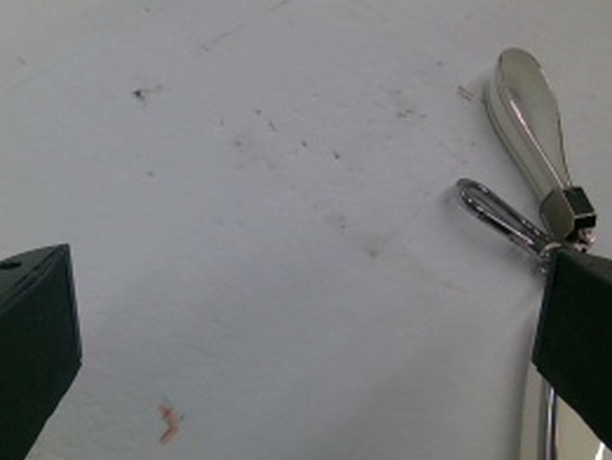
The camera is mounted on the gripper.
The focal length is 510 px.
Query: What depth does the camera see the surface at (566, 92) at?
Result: Its depth is about 25.0 cm.
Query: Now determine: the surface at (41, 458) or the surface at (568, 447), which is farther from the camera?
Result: The surface at (568, 447).
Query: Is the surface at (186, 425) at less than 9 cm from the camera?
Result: No
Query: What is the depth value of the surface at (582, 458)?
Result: Somewhere near 15.8 cm.
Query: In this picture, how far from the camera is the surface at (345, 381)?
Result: It's roughly 16.3 cm from the lens.
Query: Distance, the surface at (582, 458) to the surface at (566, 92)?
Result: I get 16.5 cm.
